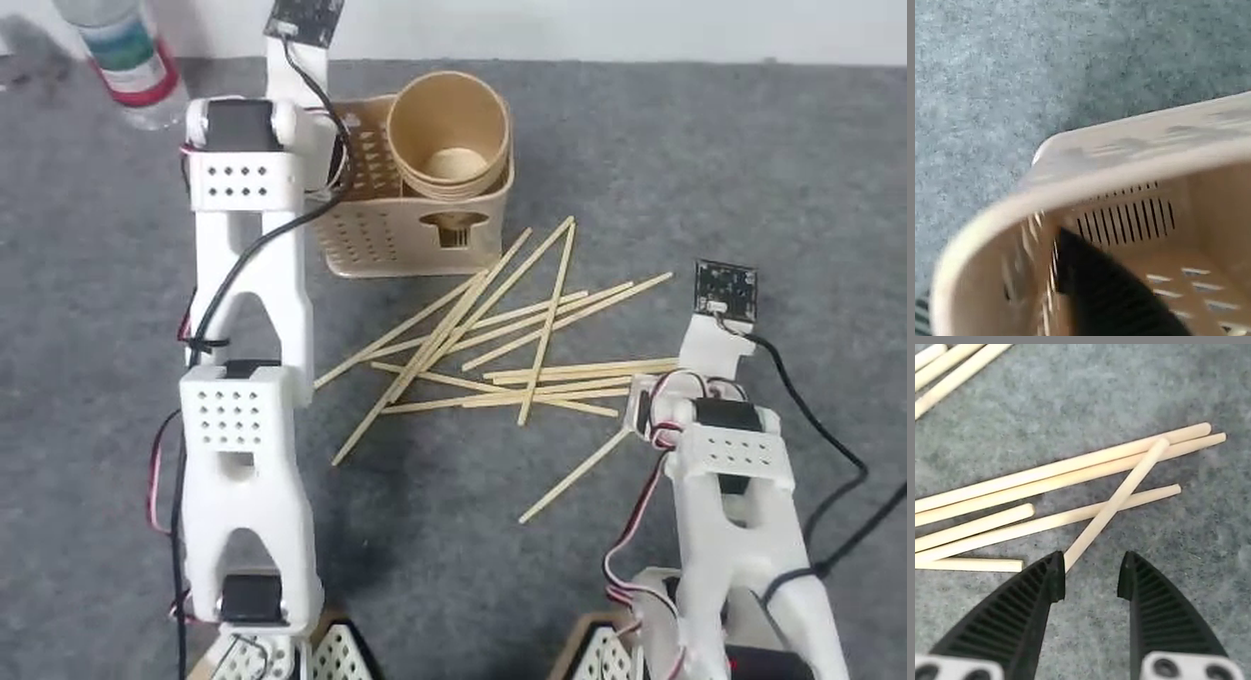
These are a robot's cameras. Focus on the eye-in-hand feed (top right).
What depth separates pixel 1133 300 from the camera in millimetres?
97

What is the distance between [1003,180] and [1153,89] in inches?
3.27

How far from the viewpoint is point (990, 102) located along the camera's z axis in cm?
20.8

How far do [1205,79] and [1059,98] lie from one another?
2.63 inches

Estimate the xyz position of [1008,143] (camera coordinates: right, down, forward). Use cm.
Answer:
(-3.6, -1.2, 20.9)

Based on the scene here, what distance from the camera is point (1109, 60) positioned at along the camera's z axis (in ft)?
0.675

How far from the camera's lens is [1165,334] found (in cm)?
8.7

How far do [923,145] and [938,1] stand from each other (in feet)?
0.230

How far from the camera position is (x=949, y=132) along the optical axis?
0.209 m

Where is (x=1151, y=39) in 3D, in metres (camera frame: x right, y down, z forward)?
(0.031, -0.059, 0.203)

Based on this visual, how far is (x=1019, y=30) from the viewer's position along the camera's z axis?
8.03 inches

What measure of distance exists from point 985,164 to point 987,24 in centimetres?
6.7

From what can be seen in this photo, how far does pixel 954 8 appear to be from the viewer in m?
0.205

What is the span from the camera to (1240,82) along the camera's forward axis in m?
0.205

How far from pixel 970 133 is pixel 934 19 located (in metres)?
0.058

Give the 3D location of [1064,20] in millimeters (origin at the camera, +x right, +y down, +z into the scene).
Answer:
(-9, -68, 203)

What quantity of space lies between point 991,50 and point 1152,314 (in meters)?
0.154

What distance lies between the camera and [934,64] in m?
0.207
